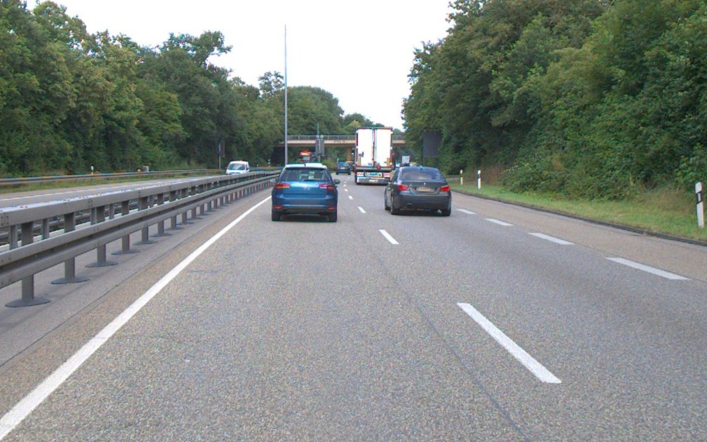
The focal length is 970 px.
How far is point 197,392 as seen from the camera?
654cm

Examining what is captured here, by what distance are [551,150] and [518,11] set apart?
11344 millimetres

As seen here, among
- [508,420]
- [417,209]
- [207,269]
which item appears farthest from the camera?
[417,209]

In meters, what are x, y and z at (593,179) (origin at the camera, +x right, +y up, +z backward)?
(9.30, 1.54, -38.06)

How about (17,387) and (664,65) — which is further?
(664,65)

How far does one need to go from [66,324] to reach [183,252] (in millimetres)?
7211

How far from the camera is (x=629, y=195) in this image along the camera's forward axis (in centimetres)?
3367

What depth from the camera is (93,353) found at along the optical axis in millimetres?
7737

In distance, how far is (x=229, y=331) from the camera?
351 inches

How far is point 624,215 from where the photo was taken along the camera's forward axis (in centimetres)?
2672

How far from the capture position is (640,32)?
119 ft

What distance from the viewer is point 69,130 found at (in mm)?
75152

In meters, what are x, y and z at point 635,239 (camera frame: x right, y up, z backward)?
(6.08, -0.37, -21.22)

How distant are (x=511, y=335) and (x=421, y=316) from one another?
1.16 metres

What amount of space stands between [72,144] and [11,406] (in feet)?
235

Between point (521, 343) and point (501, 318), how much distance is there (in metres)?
1.35

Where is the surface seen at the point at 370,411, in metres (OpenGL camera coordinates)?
(0.11, -1.14, -6.18)

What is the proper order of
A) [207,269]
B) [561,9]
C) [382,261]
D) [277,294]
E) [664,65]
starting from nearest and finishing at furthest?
[277,294]
[207,269]
[382,261]
[664,65]
[561,9]

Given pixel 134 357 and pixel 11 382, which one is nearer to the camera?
pixel 11 382

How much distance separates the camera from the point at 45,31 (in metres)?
74.0

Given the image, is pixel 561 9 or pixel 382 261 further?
pixel 561 9

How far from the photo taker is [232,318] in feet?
31.3

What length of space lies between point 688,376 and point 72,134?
72246mm
